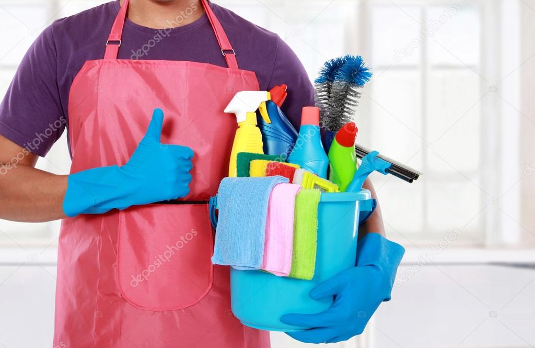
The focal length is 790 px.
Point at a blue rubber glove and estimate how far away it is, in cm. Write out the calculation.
Location: (132, 177)
Endpoints: (63, 206), (193, 152)
Apparent span = √((193 − 63)² + (206 − 152)²) = 141 px
Real span ≈ 24.5 cm
Depth = focal length × real span ÷ apparent span = 790 × 24.5 ÷ 141 = 137.3 cm
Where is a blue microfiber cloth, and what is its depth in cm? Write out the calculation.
Location: (243, 221)
Endpoints: (233, 267), (251, 178)
Apparent span = √((251 − 233)² + (267 − 178)²) = 91 px
Real span ≈ 14.2 cm
Depth = focal length × real span ÷ apparent span = 790 × 14.2 ÷ 91 = 123.3 cm
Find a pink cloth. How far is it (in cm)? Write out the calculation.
Location: (280, 229)
Endpoints: (276, 274), (285, 183)
Apparent span = √((285 − 276)² + (274 − 183)²) = 91 px
Real span ≈ 14.1 cm
Depth = focal length × real span ÷ apparent span = 790 × 14.1 ÷ 91 = 122.4 cm
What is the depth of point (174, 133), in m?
1.451
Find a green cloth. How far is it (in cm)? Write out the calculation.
Location: (305, 234)
Endpoints: (301, 279), (307, 189)
Apparent span = √((307 − 301)² + (279 − 189)²) = 90 px
Real span ≈ 13.9 cm
Depth = focal length × real span ÷ apparent span = 790 × 13.9 ÷ 90 = 122.0 cm
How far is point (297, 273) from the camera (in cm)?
124.4
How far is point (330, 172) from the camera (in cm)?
137.9
